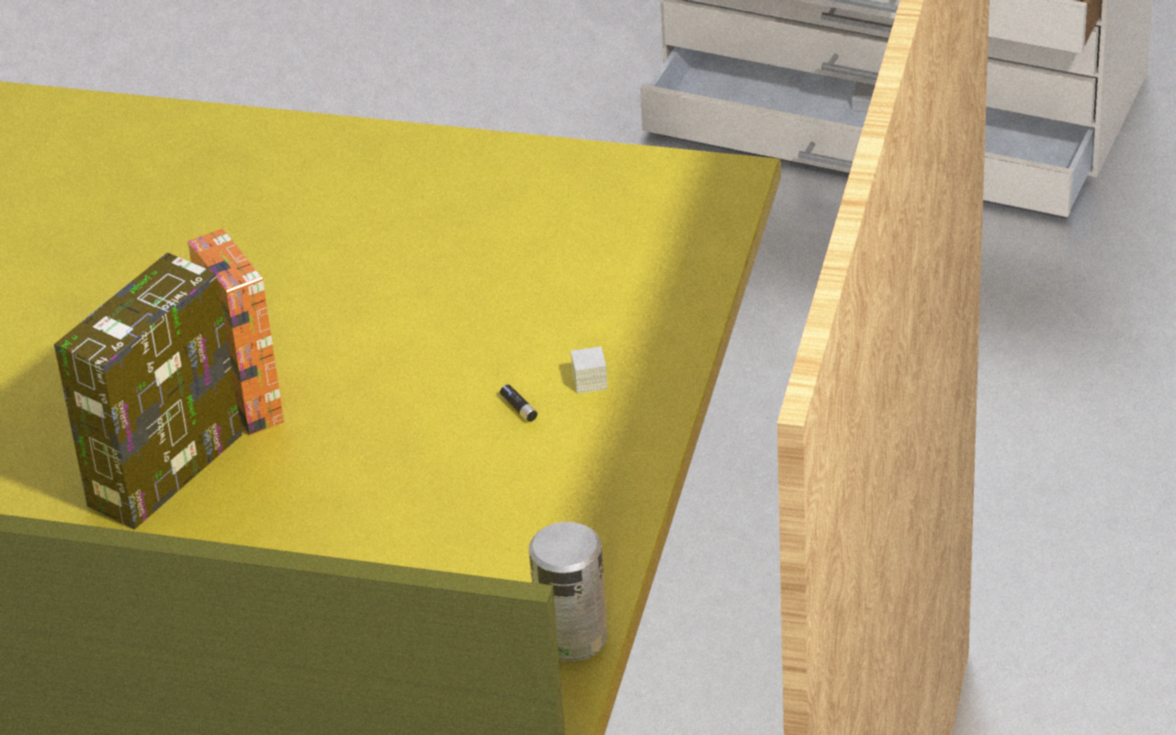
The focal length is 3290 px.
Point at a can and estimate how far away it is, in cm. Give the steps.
Position in the image: (574, 586)
Opposite edges: (562, 522), (574, 661)
Apparent span = √((574 − 562)² + (661 − 522)²) = 140 px
Actual span ≈ 13.3 cm
Distance = focal length × actual span ÷ apparent span = 3290 × 13.3 ÷ 140 = 312.6 cm
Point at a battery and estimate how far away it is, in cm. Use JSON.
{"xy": [518, 403], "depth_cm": 329.2}
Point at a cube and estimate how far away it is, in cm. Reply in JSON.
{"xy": [589, 369], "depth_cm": 330.1}
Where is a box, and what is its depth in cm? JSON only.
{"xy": [149, 390], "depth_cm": 313.8}
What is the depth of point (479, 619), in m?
2.68
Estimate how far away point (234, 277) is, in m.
3.19
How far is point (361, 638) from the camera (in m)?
2.73
